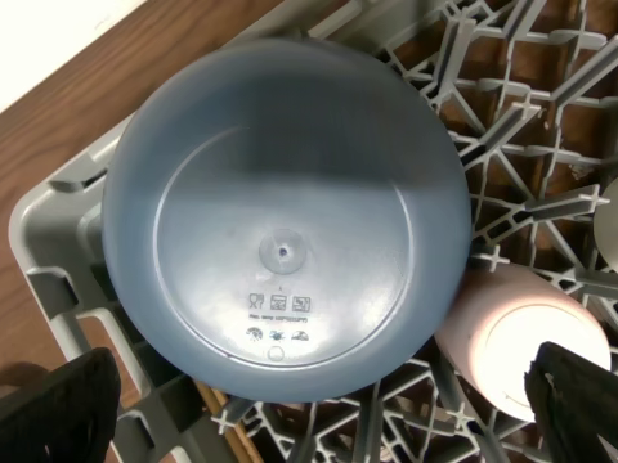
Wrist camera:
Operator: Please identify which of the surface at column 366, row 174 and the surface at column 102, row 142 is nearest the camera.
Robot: The surface at column 366, row 174
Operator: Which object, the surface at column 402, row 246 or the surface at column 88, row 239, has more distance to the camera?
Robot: The surface at column 88, row 239
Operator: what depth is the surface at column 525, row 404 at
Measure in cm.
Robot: 17.5 cm
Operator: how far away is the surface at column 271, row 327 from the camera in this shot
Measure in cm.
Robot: 20.0 cm
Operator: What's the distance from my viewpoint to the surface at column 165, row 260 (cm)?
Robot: 19.5 cm
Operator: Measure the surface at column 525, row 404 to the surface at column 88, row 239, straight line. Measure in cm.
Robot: 27.1 cm
